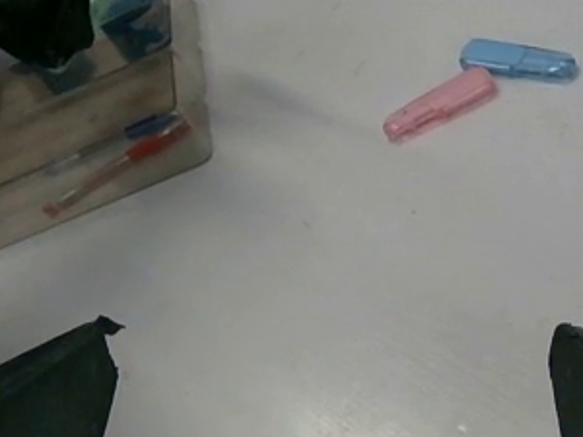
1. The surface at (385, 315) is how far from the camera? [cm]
Maybe 46.7 centimetres.
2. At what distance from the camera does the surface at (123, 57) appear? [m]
Maybe 0.723 metres.
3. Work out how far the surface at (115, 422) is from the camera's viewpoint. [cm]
It's 50.3 centimetres away.
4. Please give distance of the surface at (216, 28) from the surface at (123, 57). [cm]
I get 9.0 centimetres.
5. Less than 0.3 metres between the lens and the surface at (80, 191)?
no
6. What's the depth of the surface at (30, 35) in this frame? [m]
The depth is 0.525 metres.
